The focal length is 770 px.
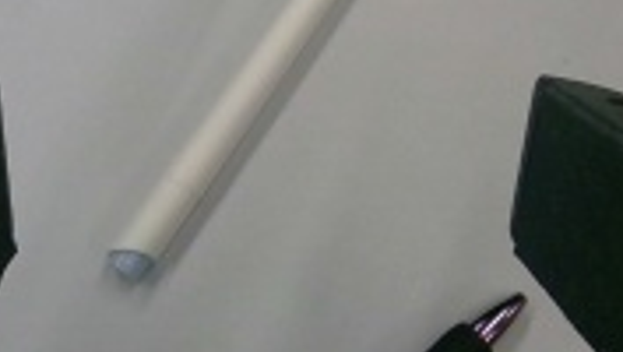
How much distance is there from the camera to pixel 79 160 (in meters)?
0.231

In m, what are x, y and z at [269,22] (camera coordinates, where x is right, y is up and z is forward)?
(-0.014, 0.049, 0.245)

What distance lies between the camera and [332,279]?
0.213m

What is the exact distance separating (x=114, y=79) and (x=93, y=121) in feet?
0.052

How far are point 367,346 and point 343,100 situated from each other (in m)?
0.073

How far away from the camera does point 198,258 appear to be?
21.7 centimetres

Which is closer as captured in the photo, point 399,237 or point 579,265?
point 579,265

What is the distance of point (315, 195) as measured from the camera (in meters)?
0.222

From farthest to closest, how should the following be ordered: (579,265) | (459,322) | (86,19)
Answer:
(86,19) > (459,322) > (579,265)

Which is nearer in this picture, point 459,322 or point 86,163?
point 459,322

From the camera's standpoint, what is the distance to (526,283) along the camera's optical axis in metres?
0.209

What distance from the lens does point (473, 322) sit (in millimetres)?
204

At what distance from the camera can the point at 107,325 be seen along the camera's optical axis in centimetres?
21.1

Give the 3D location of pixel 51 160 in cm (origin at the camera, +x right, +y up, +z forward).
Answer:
(-8.2, 0.5, 23.1)

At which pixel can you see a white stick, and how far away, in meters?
(265, 68), 0.226 meters

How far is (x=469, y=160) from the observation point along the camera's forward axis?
0.733ft

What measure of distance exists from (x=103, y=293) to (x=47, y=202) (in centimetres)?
3.5

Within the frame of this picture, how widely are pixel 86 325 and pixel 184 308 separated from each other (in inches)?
1.14
